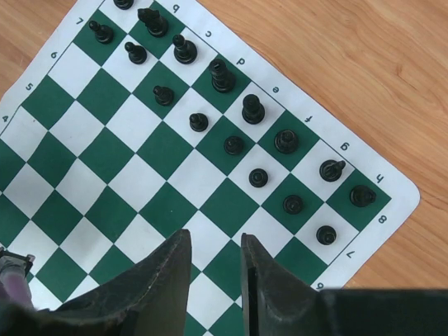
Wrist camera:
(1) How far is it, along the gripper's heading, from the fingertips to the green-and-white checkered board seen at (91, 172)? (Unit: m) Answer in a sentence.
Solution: To be level with the green-and-white checkered board seen at (91, 172), the gripper must still advance 0.134 m.
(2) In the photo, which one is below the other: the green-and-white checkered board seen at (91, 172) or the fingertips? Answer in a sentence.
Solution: In the photo, the fingertips are below the green-and-white checkered board seen at (91, 172).
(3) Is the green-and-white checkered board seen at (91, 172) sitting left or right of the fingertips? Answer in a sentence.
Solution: The green-and-white checkered board seen at (91, 172) lies to the gripper's left.
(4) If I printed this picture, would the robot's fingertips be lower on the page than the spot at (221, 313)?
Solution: No.
